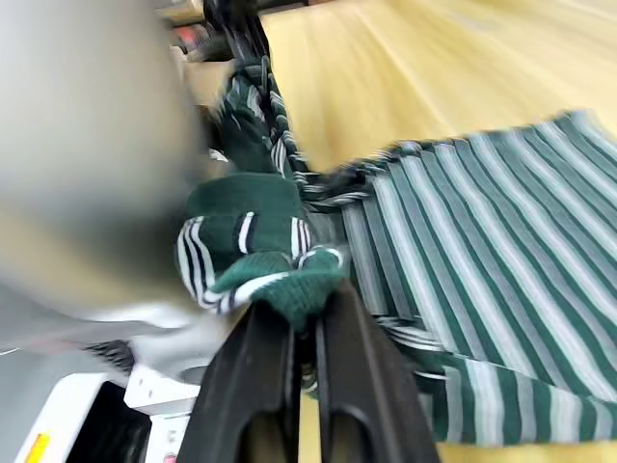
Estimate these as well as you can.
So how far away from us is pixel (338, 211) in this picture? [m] Roughly 0.272 metres.
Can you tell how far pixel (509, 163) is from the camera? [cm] The depth is 27.4 centimetres.
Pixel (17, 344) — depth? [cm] 11.7 centimetres from the camera.
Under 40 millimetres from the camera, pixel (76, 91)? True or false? false
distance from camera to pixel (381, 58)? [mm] Depth: 482 millimetres.
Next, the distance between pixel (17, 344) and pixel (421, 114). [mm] It's about 404 millimetres.
